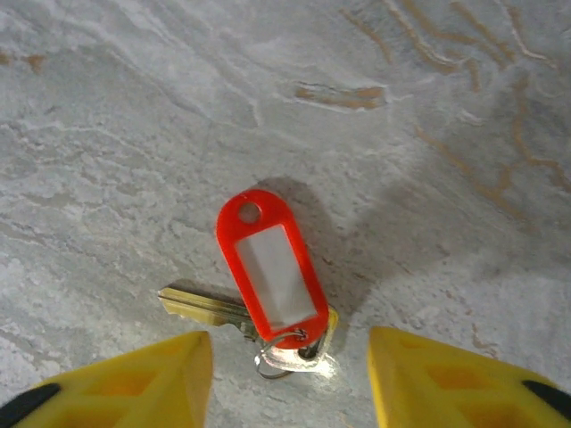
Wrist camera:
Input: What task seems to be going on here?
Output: The gripper seems to be about to pick up a tagged key.
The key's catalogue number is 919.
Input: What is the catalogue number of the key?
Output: It is 919.
Input: From this vantage point, how far off is the red tag seen at (270, 272)?
Output: approx. 101 millimeters
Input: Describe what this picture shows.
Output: A key with a red plastic tag on a metal ring lies on a grey, stone-patterned surface, with two yellow gripper fingers at the bottom edge.
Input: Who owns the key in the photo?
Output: I can't tell from the photo who owns the key.
Input: Give the depth of the marble table seen at (134, 107) relative to the camera.
Output: approx. 89 millimeters
Input: Distance between the marble table seen at (134, 107) and the spot at pixel (550, 84) please
Output: approx. 111 millimeters
